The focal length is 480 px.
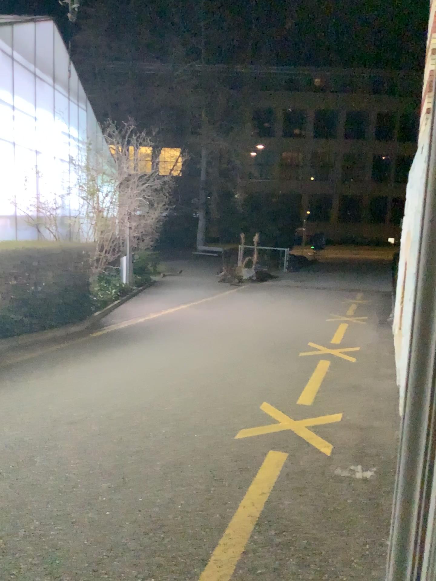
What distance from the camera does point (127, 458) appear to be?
144 inches

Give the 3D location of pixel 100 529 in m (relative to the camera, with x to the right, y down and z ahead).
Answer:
(-0.68, 1.42, 2.79)

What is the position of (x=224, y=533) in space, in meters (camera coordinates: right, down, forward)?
(0.04, 1.44, 2.78)

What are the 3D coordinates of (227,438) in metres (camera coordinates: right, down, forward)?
(0.08, 1.30, 4.07)

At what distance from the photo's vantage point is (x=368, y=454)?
3785 millimetres

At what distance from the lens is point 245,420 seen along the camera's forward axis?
14.6 feet

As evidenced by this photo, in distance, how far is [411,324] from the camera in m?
0.91

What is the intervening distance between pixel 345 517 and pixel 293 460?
0.77 m

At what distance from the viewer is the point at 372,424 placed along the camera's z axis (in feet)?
14.3

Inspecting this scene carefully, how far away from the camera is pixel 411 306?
35.4 inches

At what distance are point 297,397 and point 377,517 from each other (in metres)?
2.05

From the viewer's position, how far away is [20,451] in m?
3.71

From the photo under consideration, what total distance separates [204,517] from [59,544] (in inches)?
33.1

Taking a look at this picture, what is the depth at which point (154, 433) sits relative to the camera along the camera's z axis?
4121 millimetres

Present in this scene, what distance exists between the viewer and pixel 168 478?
3.37 metres
